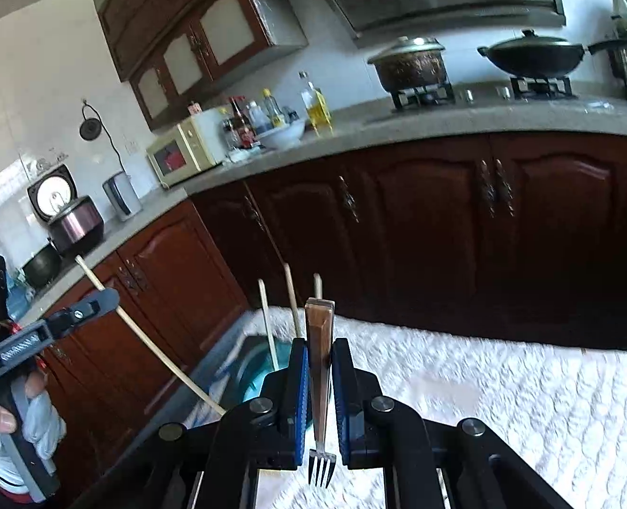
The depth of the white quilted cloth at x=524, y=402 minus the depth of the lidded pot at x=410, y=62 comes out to -41.2 cm.
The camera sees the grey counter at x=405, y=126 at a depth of 62.7 cm.
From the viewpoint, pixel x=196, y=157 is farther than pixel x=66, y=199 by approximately 35.2 cm.
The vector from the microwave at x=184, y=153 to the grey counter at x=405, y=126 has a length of 116.3 cm.
